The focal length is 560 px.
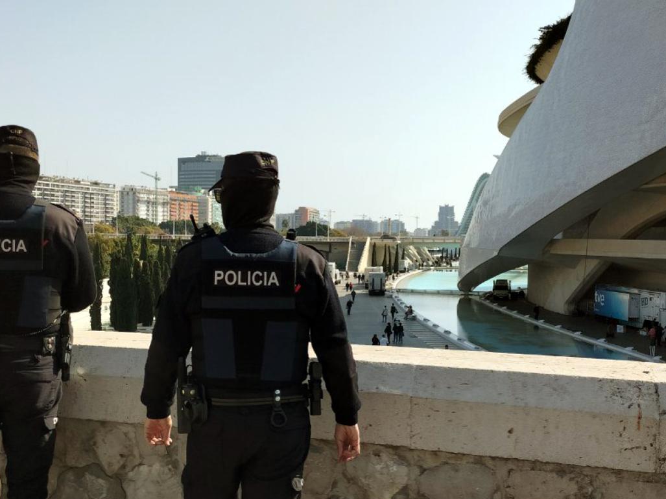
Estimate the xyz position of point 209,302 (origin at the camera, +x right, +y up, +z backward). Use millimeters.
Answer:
(-393, -170, -1775)

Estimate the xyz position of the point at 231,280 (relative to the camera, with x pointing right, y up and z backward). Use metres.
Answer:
(-0.32, -0.10, -1.76)

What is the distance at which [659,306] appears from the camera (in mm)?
22237

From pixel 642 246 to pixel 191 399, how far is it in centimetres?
2274

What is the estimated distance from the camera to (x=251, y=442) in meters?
1.70

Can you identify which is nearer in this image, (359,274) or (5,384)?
(5,384)

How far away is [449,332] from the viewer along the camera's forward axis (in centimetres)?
2312

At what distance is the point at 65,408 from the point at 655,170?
19.2m

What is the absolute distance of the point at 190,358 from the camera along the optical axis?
2382 mm

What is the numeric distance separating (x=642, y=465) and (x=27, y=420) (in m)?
2.20

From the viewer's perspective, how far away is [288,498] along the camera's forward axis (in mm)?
1726

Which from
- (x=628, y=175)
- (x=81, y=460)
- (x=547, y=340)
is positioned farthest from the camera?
(x=547, y=340)

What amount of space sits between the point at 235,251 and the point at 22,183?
103 cm

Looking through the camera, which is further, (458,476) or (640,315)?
(640,315)

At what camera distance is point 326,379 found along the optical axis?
182cm

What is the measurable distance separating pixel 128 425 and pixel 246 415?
38.0 inches

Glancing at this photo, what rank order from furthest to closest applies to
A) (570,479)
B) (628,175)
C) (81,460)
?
1. (628,175)
2. (81,460)
3. (570,479)

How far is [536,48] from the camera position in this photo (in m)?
29.5

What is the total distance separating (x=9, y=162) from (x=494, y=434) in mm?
2133

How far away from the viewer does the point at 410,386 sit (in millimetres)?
2146

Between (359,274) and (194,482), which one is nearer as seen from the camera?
(194,482)

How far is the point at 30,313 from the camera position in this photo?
206 centimetres

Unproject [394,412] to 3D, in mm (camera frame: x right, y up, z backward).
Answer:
(237, -627, -2159)
